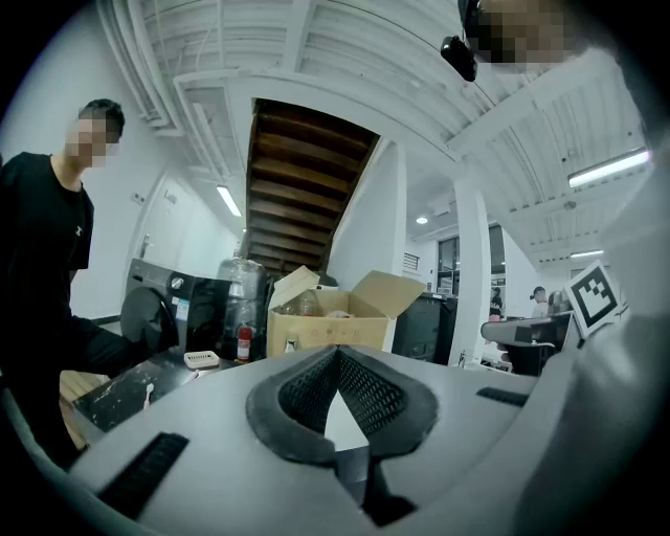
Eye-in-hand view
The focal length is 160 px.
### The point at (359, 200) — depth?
The point at (359, 200) sits 1.93 metres from the camera.

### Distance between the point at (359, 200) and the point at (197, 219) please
Between the point at (359, 200) and the point at (197, 219), the distance is 3.01 metres.

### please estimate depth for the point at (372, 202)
In camera coordinates, the point at (372, 202) has a depth of 1.57 metres.

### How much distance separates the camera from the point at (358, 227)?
The point at (358, 227) appears at a camera distance of 1.79 metres.

